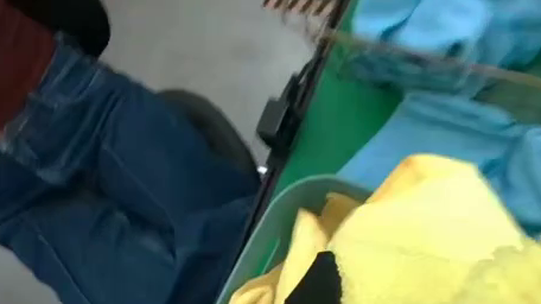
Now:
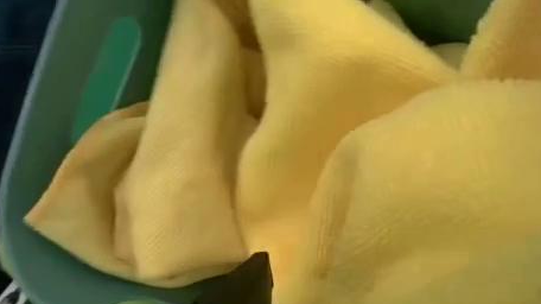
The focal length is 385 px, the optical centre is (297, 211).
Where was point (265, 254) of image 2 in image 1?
on the gripper
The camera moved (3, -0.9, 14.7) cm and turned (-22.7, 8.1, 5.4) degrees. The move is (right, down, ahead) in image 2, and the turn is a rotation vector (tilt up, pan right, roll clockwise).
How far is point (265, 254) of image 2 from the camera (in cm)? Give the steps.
Same point in image 1: it moves with the camera, so can't triangulate
Estimated depth ~ 10.3 cm
